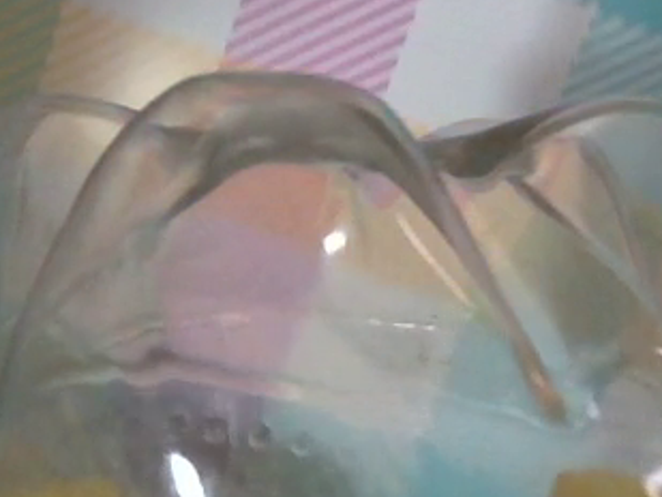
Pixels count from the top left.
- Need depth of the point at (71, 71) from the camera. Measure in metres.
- 0.442 metres
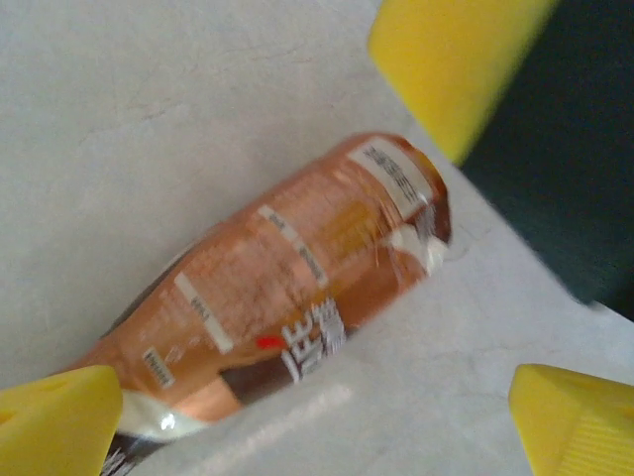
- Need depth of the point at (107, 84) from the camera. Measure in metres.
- 0.138 metres
